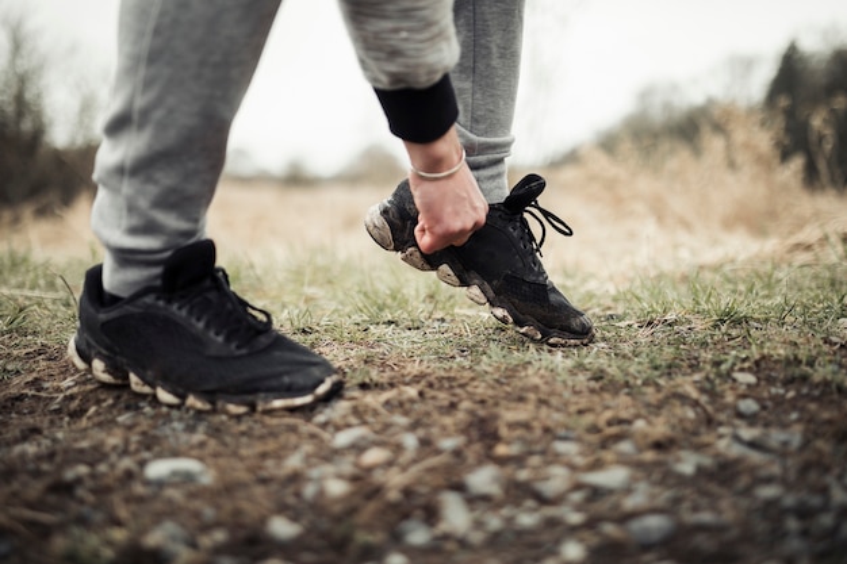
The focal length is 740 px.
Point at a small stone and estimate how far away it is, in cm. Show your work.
Position in the image: (177, 471)
Edges: (144, 470), (210, 474)
Apparent size = √((210 - 144)² + (474 - 470)²) = 66 px
Physical size ≈ 5.7 cm
Distance from the camera = focal length × physical size / apparent size = 740 × 5.7 / 66 = 63.9 cm
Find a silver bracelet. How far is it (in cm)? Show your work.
Position in the image: (440, 173)
Edges: (416, 173), (463, 164)
Apparent size = √((463 - 416)² + (173 - 164)²) = 48 px
Physical size ≈ 5.2 cm
Distance from the camera = focal length × physical size / apparent size = 740 × 5.2 / 48 = 80.2 cm
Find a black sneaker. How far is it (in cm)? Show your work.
Position in the image: (195, 344)
Edges: (81, 311), (338, 382)
Apparent size = √((338 - 81)² + (382 - 311)²) = 267 px
Physical size ≈ 26.7 cm
Distance from the camera = focal length × physical size / apparent size = 740 × 26.7 / 267 = 74.0 cm
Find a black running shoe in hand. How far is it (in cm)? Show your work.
Position in the image: (493, 261)
Edges: (382, 202), (593, 329)
Apparent size = √((593 - 382)² + (329 - 202)²) = 246 px
Physical size ≈ 31.0 cm
Distance from the camera = focal length × physical size / apparent size = 740 × 31.0 / 246 = 93.3 cm
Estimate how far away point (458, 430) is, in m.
0.680
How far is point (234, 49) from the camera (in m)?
0.677
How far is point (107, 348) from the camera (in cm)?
76.1
